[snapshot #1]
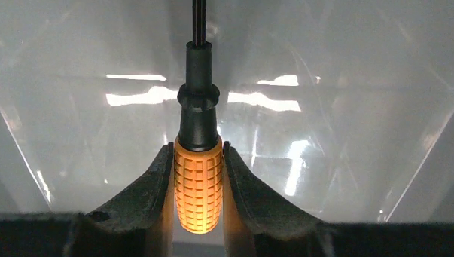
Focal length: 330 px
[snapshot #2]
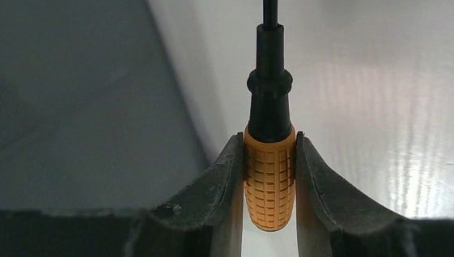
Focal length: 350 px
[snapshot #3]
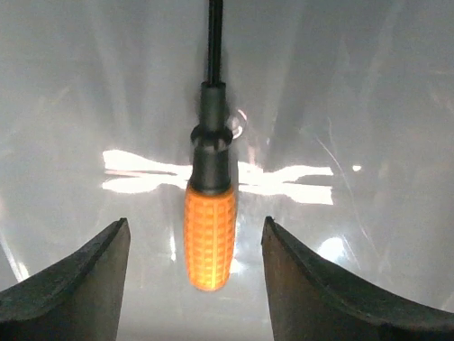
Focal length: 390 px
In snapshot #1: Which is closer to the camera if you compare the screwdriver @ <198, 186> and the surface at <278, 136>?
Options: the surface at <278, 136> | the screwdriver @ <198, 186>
the screwdriver @ <198, 186>

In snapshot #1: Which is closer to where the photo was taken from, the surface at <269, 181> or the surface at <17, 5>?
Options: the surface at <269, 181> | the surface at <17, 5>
the surface at <17, 5>

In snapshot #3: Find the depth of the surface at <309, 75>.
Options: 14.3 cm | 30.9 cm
14.3 cm

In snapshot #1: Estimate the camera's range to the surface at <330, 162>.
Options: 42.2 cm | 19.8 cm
19.8 cm

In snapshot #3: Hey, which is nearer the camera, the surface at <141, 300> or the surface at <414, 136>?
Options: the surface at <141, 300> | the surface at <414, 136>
the surface at <414, 136>

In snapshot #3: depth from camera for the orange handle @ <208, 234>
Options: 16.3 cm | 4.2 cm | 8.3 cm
16.3 cm

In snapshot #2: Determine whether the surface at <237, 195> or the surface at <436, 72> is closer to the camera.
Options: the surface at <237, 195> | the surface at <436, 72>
the surface at <237, 195>

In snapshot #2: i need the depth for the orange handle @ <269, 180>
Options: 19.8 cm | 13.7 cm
13.7 cm

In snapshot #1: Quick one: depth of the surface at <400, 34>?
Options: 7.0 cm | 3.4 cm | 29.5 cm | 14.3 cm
14.3 cm

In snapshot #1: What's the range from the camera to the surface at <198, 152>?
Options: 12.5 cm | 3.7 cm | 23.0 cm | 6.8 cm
12.5 cm

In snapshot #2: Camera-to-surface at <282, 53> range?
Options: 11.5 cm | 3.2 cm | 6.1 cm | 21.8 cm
11.5 cm

